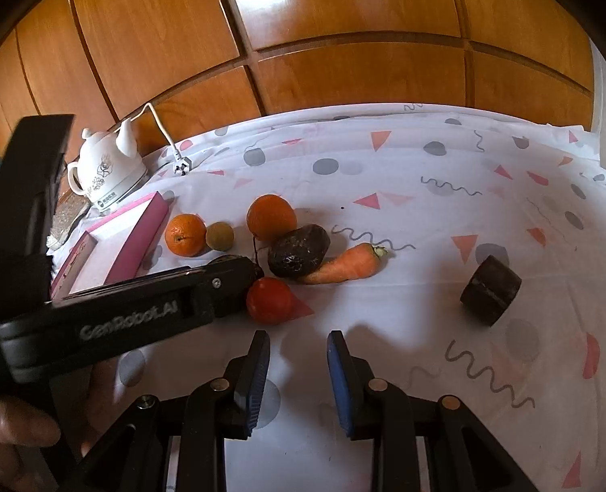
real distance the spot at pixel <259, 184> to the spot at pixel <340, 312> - 196mm
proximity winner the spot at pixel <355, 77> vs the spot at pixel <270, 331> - The spot at pixel <270, 331>
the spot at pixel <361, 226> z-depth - 201mm
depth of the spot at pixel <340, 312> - 146mm
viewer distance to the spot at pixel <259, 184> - 287mm
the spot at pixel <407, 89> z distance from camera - 344mm
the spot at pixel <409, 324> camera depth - 130mm
